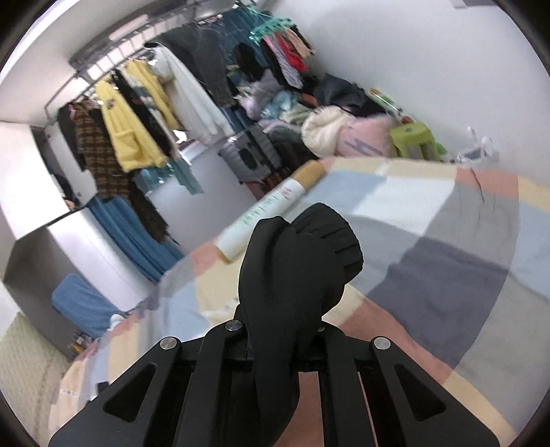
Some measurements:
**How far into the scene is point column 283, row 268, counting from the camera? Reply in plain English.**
The depth of point column 283, row 268 is 3.4 inches.

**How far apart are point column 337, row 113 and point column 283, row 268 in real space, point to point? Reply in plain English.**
The real-world distance between point column 337, row 113 and point column 283, row 268 is approximately 56.7 inches.

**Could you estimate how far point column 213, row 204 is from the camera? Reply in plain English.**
Measured from the camera, point column 213, row 204 is 79.6 inches away.

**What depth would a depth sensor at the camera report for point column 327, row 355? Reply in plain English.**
The camera is separated from point column 327, row 355 by 2.4 inches.

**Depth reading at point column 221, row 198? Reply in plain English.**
Point column 221, row 198 has a depth from the camera of 80.4 inches.

